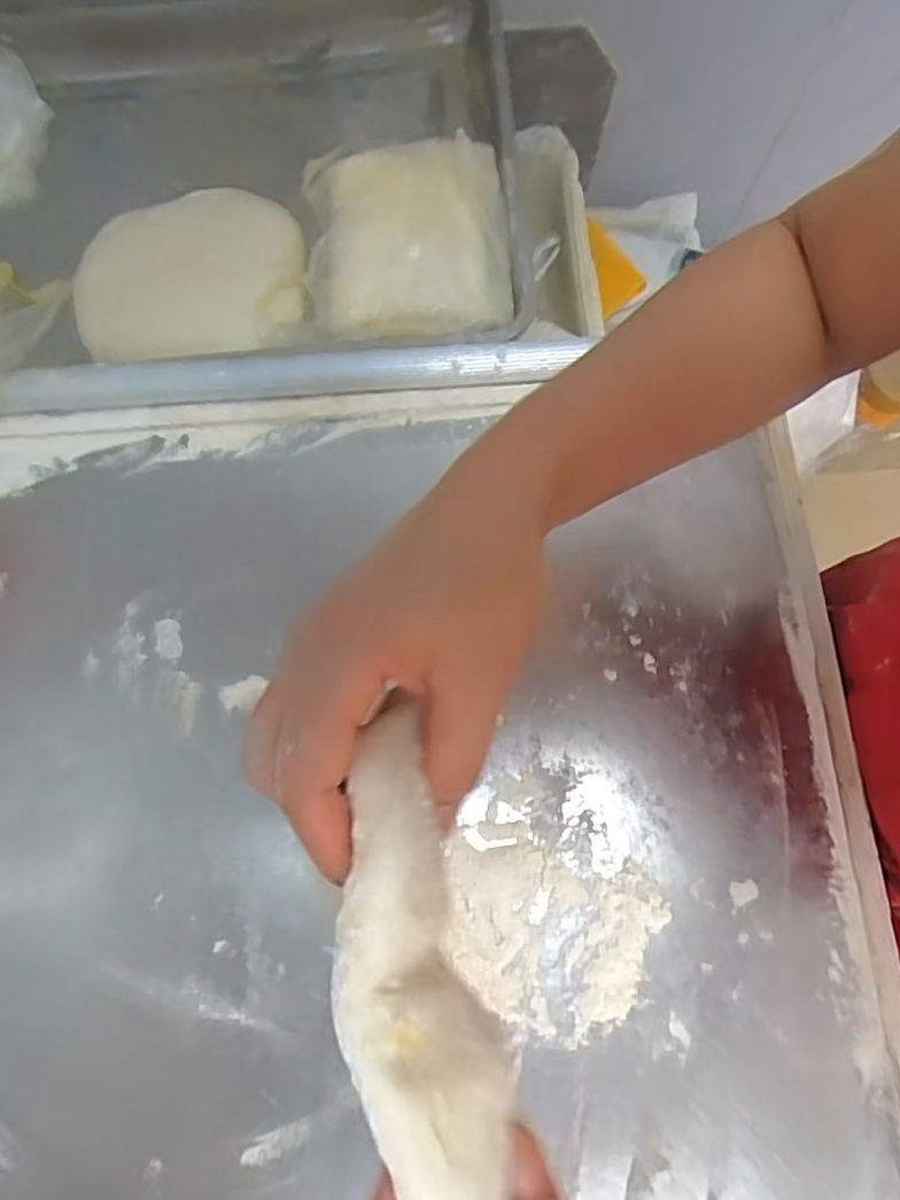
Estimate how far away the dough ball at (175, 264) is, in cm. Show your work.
Endpoints: (73, 278), (304, 278)
Real size ≈ 20.1 cm
Size in pixels = 304 - 73 = 231 px
Focal length ≈ 720 px
Depth = focal length · real size / size in pixels = 720 · 20.1 / 231 = 62.6 cm
